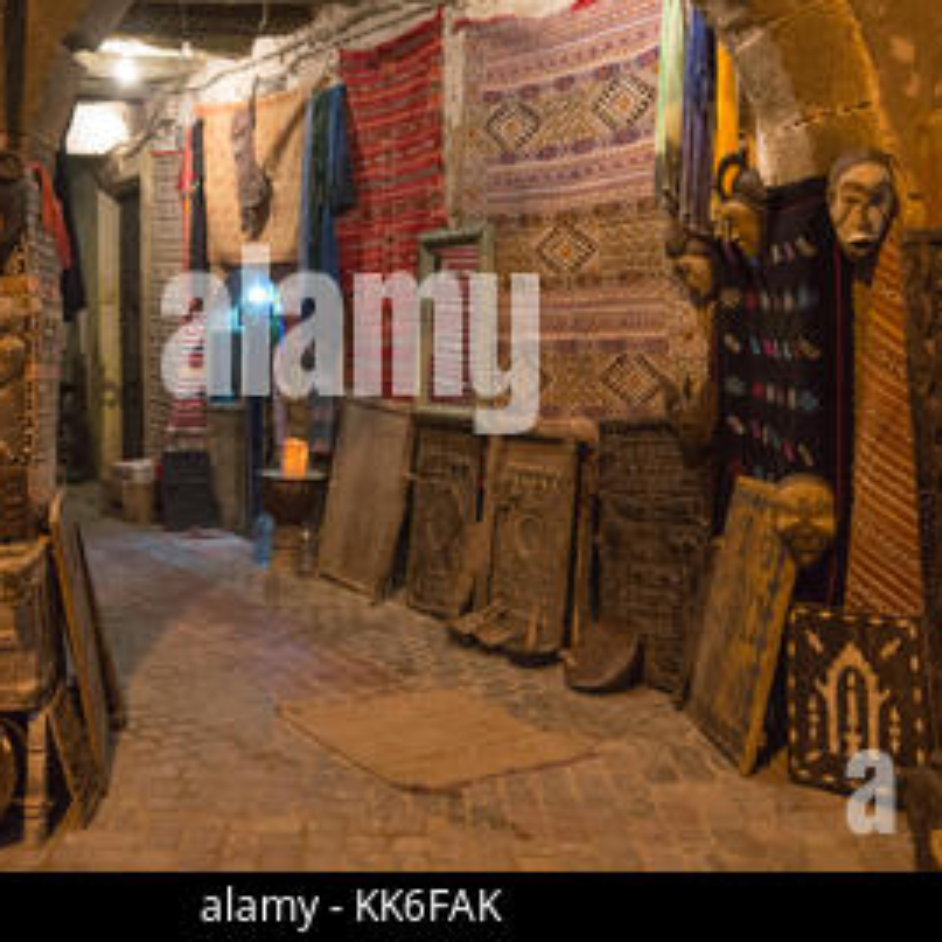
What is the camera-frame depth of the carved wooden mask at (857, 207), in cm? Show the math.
Edges: (854, 154), (869, 260)
Real size across the view ~ 36.6 cm
Size in pixels = sqrt((869 - 854)**2 + (260 - 154)**2) = 107 px
Focal length ~ 1090 px
Depth = focal length * real size / size in pixels = 1090 * 36.6 / 107 = 372.8 cm
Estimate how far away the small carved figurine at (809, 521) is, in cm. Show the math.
Edges: (798, 474), (804, 569)
Real size across the view ~ 34.0 cm
Size in pixels = sqrt((804 - 798)**2 + (569 - 474)**2) = 95 px
Depth = focal length * real size / size in pixels = 1090 * 34.0 / 95 = 390.1 cm
